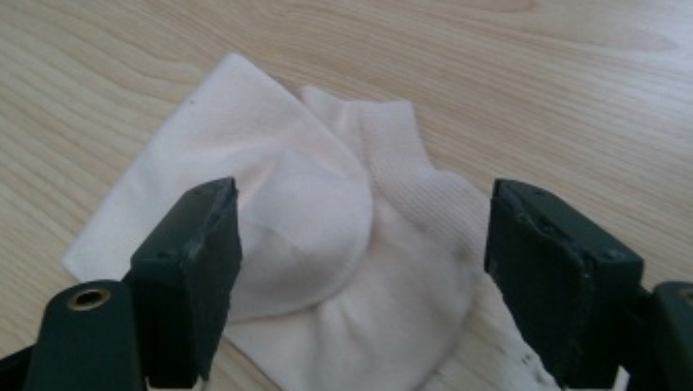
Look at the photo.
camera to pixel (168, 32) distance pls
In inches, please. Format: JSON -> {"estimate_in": 7.4}
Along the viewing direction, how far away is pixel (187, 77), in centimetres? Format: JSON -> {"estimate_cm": 17.3}
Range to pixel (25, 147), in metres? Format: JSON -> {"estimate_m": 0.162}
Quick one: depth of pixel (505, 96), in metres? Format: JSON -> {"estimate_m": 0.156}
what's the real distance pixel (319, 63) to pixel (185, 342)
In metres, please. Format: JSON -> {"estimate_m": 0.127}
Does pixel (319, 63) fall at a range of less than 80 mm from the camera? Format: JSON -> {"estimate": false}
